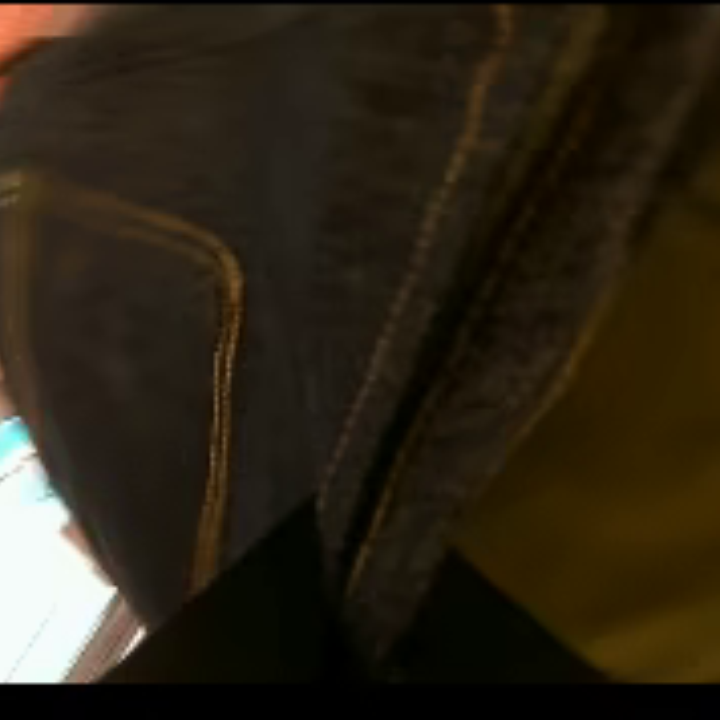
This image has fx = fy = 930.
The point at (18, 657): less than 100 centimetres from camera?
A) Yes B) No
A) Yes
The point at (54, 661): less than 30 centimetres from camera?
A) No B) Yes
A) No
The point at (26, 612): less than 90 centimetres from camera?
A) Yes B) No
A) Yes
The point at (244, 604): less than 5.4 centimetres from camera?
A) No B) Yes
A) No
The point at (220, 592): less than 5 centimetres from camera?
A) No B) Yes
A) No
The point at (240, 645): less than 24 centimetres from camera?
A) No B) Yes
B) Yes
